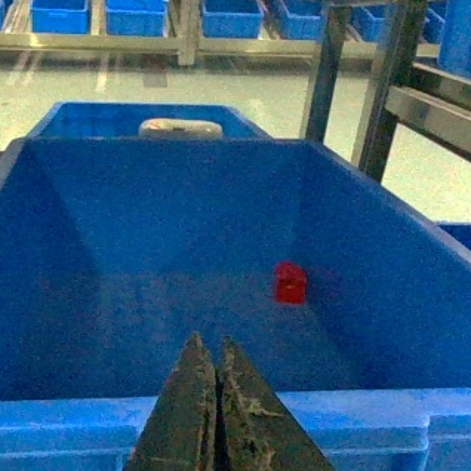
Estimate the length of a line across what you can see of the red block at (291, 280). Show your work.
Real span ≈ 5.2 cm
Edge pixels: (291, 261), (291, 304)
Span in pixels = 304 - 261 = 43 px
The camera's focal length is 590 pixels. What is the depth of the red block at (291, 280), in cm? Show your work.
Depth = focal length × real span / span in pixels = 590 × 5.2 / 43 = 71.3 cm
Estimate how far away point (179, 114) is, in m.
1.108
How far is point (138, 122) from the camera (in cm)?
110.9
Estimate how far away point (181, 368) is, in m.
0.085
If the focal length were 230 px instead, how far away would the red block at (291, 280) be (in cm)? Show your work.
Depth = focal length × real span / span in pixels = 230 × 5.2 / 43 = 27.8 cm
